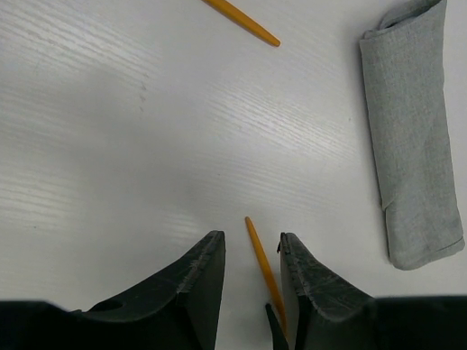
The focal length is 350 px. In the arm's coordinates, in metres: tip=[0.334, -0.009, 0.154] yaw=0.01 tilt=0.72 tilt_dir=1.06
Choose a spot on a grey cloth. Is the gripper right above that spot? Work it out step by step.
Grey cloth: pixel (402, 59)
Where the gripper would land: (184, 174)
Error right in the picture ≈ 0.177 m
Error up in the picture ≈ 0.087 m
Picture right, in the arm's axes = (cos(yaw), sin(yaw)) = (cos(0.01), sin(0.01)) = (1.000, 0.010)
Picture up, in the arm's axes = (-sin(yaw), cos(yaw)) = (-0.010, 1.000)
Move = error right * picture right + error up * picture up = 0.177 * (1.000, 0.010) + 0.087 * (-0.010, 1.000) = (0.176, 0.089) m
Goal = tip + move = (0.334, -0.009) + (0.176, 0.089) = (0.510, 0.080) m
Distance to move = sqrt(0.176^2 + 0.089^2) = 0.197 m
Lined up (within 0.02 m)? 0.197 >= 0.02, so no
